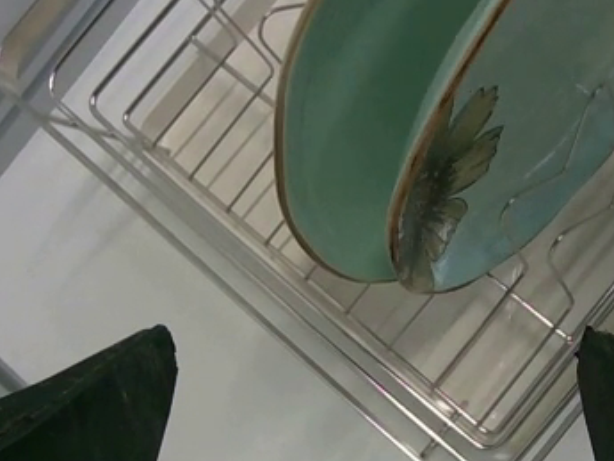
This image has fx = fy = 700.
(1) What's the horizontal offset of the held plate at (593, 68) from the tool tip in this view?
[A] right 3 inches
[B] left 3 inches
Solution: [A] right 3 inches
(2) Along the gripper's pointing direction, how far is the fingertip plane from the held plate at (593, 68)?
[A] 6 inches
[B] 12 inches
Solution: [A] 6 inches
